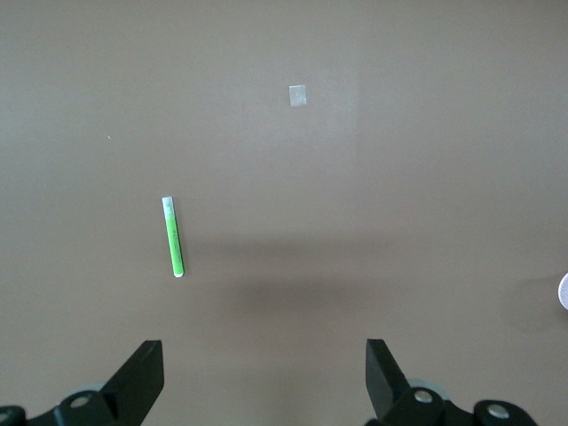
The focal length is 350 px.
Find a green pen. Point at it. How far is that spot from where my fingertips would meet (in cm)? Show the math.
Where the fingertips would meet: pixel (265, 346), depth ≈ 16.4 cm
Green pen: pixel (169, 201), depth ≈ 54.7 cm
Ahead = object depth − fingertip depth = 54.7 − 16.4 = 38.3 cm
Right of the fingertips ≈ -17.7 cm
Down from the fingertips ≈ -8.6 cm
Total distance = √(ahead² + right² + down²) = √(38.3² + (-17.7)² + (-8.6)²) = 43.1 cm
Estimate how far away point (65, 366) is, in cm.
60.4
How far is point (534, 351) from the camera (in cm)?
57.0
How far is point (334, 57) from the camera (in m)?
0.510
